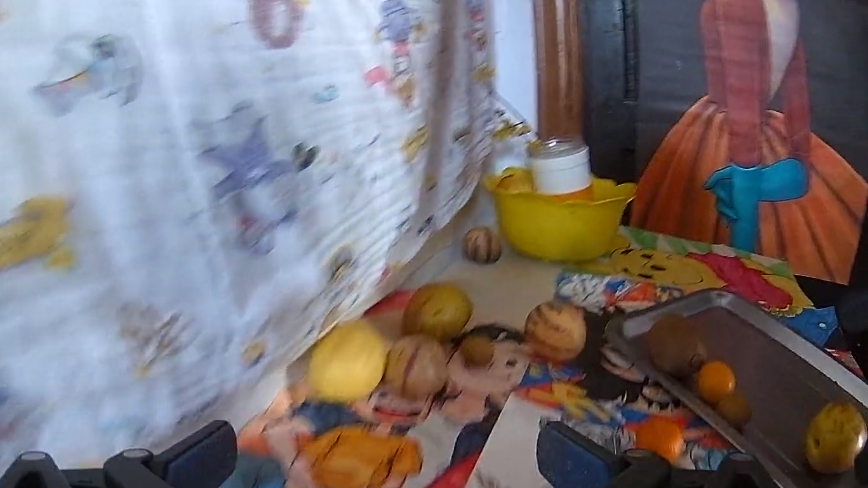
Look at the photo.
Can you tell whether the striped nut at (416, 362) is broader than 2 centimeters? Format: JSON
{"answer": true}
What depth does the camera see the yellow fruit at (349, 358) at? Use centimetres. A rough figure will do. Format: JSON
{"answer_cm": 33}
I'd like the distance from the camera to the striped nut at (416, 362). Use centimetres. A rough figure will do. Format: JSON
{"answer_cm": 34}
